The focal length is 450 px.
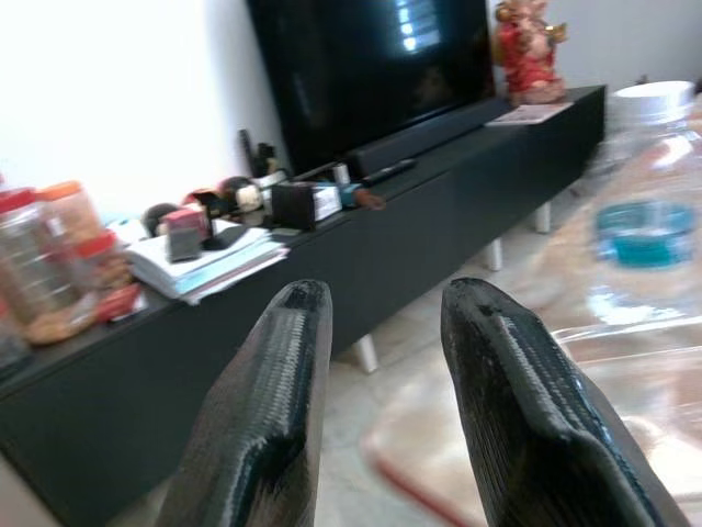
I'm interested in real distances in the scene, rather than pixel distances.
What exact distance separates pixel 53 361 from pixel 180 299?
0.745 feet

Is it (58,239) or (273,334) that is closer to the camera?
(273,334)

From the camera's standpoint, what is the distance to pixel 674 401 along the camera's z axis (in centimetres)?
21.3

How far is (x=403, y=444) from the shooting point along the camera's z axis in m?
0.236

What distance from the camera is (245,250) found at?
86.8cm

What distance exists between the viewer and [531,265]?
34.1 cm

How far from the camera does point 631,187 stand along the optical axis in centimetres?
23.6

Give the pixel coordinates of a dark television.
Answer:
(373,66)

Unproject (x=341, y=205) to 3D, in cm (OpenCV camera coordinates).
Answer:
(-2.4, -14.3, 106.3)

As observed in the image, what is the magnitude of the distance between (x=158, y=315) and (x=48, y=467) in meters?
0.314

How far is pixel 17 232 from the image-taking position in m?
0.743

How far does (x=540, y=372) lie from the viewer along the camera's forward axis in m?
0.061

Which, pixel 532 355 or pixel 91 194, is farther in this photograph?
pixel 91 194

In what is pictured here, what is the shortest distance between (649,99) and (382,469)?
9.21 inches

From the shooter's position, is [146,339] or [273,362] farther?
[146,339]

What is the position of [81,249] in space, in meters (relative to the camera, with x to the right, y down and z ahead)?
(-0.530, -0.031, 0.861)

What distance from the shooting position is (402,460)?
226 millimetres

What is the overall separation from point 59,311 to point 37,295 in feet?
0.146
